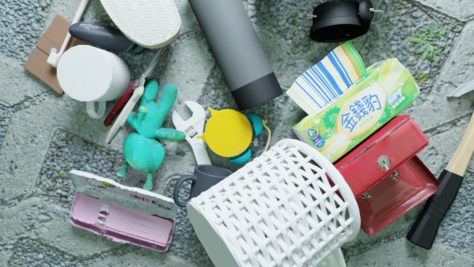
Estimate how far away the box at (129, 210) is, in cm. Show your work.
Opposite edges: (73, 197), (174, 228)
Physical size: about 19.8 cm
Size in the image = sqrt((174 - 73)^2 + (228 - 197)^2) = 106 px
Focal length: about 340 px
Distance from the camera = focal length * physical size / size in the image = 340 * 19.8 / 106 = 63.5 cm
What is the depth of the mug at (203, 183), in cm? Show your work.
Opposite edges: (175, 203), (225, 168)
Physical size: about 10.7 cm
Size in the image = sqrt((225 - 175)^2 + (203 - 168)^2) = 61 px
Distance from the camera = focal length * physical size / size in the image = 340 * 10.7 / 61 = 59.6 cm
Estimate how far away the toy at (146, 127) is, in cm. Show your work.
Opposite edges: (171, 84), (122, 177)
Physical size: about 18.8 cm
Size in the image = sqrt((171 - 122)^2 + (177 - 84)^2) = 105 px
Distance from the camera = focal length * physical size / size in the image = 340 * 18.8 / 105 = 60.9 cm
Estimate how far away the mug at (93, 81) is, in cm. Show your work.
Opposite edges: (67, 49), (118, 98)
Physical size: about 12.4 cm
Size in the image = sqrt((118 - 67)^2 + (98 - 49)^2) = 71 px
Distance from the camera = focal length * physical size / size in the image = 340 * 12.4 / 71 = 59.4 cm
